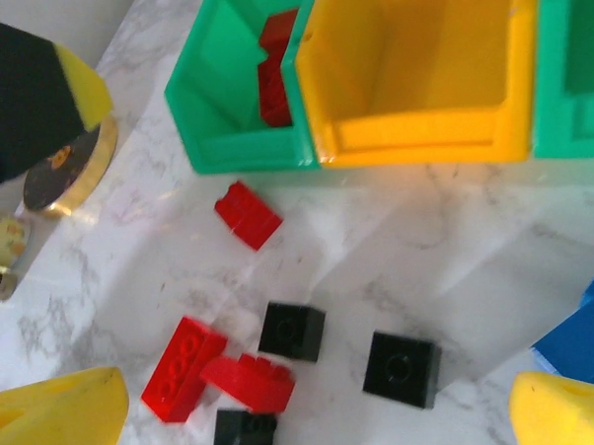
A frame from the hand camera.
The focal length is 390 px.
To slide the red lego at <172, 394> to the horizontal centre of the photo, which way should it move, right or left?
Answer:
right
If a tool sits on the left side of the red lego at <172, 394> in the camera's view and pushes it sideways, will the red lego at <172, 394> move away from the gripper?
Answer:
no
Is a rightward sweep from the image centre the one that risks meeting the yellow-orange bin at <410, 81>?
Answer:
yes
